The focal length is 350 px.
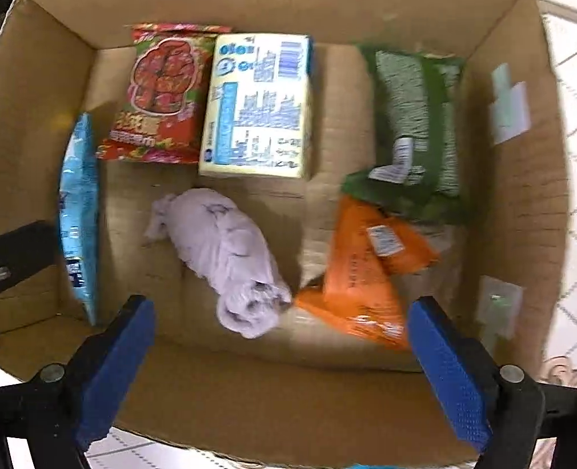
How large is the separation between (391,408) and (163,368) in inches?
5.65

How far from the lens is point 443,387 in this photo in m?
0.086

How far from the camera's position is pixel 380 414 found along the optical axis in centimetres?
17.5

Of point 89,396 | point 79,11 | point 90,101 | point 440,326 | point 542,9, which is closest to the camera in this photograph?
point 89,396

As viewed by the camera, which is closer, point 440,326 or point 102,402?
point 102,402

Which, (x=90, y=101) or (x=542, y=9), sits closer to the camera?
(x=542, y=9)

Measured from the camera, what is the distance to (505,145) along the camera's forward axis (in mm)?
179

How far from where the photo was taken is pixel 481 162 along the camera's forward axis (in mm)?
212

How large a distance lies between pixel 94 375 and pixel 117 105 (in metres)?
0.236

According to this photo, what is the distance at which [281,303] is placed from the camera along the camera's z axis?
209 mm

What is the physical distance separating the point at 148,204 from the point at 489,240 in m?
0.235

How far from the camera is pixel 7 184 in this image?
0.616 ft

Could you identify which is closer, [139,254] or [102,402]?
[102,402]

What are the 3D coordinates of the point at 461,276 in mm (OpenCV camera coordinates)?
(120, 31, 225)

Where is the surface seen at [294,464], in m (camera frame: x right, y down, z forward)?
(0.003, 0.101, 0.131)

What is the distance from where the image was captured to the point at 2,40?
15.0 centimetres

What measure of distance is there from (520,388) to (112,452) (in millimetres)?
350

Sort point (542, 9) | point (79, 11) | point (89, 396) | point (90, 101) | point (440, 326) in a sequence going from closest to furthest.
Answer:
point (89, 396)
point (440, 326)
point (542, 9)
point (79, 11)
point (90, 101)

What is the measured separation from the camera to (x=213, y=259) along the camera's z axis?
20.4cm

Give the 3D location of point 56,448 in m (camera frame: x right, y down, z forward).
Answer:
(-0.046, 0.045, 0.050)

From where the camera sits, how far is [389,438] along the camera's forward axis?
0.495 feet

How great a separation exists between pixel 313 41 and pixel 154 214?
0.552 ft
